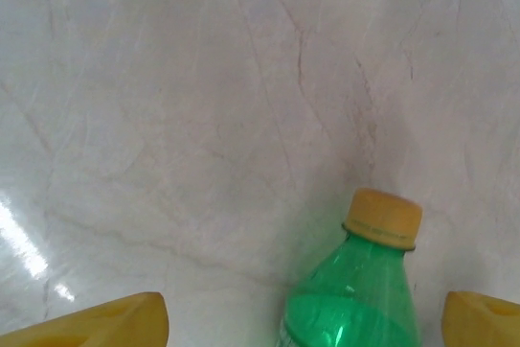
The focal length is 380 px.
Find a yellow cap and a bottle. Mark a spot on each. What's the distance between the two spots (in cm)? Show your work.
Yellow cap: pixel (386, 219), depth ~ 14.9 cm
Bottle: pixel (350, 341), depth ~ 14.0 cm
Gap in the image plane ~ 4.7 cm
Depth gap = 14.9 - 14.0 = 0.9 cm
Straight-line distance = sqrt(gap in the image plane**2 + depth gap**2) = sqrt(4.7**2 + 0.9**2) = 4.8 cm
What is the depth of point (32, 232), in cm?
15.4
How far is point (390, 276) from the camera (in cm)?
14.9
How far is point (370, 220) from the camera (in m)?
0.150
